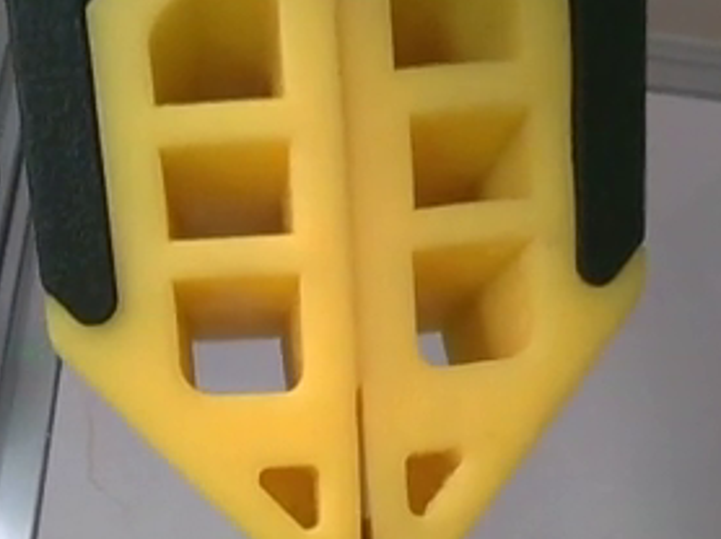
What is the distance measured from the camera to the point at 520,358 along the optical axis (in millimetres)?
91

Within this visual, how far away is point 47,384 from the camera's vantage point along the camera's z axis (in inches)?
20.44

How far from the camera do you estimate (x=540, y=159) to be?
8.8 centimetres

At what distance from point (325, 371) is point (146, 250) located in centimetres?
1.8

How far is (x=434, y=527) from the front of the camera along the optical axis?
90 millimetres

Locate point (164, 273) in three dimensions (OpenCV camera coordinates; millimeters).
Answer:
(-16, 0, 84)

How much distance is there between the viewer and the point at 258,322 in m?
0.092

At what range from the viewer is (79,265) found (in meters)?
0.082

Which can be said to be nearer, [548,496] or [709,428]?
[548,496]

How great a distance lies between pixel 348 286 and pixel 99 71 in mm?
27

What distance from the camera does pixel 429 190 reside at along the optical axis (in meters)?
0.095

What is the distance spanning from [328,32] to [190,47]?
0.012 metres

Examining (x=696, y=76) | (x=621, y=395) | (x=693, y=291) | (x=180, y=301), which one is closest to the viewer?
(x=180, y=301)

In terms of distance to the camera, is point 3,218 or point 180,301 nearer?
point 180,301

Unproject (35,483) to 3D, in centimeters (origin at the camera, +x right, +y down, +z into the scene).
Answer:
(-16.1, 10.6, 49.0)

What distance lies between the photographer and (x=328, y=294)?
0.085 meters

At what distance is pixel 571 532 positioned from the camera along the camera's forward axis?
21.22 inches

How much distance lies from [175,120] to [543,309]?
35mm

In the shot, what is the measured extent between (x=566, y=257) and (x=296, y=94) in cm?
2.7

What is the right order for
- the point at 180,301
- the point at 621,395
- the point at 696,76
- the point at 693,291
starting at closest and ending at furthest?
the point at 180,301 → the point at 621,395 → the point at 693,291 → the point at 696,76

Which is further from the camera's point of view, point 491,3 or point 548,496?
point 548,496

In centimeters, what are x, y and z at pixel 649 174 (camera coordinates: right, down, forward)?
(18.8, -6.2, 68.4)
